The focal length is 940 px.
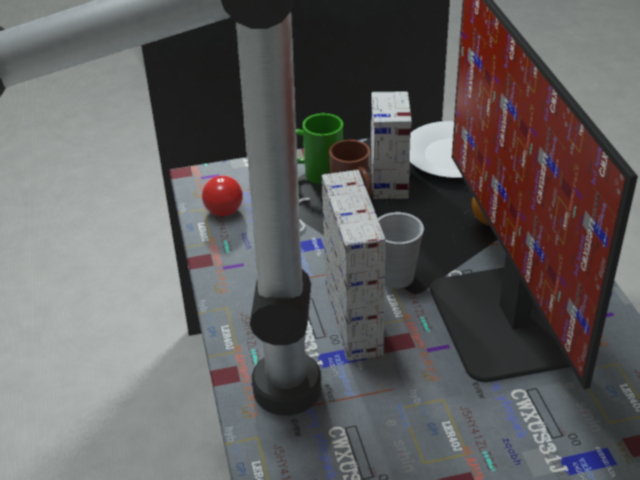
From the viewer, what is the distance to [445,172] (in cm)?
169.8

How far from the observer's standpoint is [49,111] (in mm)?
3363

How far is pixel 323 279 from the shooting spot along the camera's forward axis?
150.3cm

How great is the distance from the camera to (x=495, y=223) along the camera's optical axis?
1362mm

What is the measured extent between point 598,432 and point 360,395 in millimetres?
321

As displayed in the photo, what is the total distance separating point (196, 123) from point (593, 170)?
1.216m

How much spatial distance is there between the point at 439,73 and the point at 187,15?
1290 mm

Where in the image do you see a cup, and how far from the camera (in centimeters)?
[400, 252], 142.4 centimeters

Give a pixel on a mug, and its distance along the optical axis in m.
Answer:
(319, 144), 1.648 m

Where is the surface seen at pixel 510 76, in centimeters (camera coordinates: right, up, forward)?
(24.5, 21.1, 121.6)

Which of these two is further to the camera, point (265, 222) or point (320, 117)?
point (320, 117)

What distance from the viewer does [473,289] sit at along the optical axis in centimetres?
146.1

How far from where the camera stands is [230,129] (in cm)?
211.1

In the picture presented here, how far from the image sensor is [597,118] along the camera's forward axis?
322.7 centimetres

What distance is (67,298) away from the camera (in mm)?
2596

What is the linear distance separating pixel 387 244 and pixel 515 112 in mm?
303

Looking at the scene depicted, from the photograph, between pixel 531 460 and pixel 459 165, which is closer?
pixel 531 460

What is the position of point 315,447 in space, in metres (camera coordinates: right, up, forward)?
(-0.006, -0.274, 1.246)
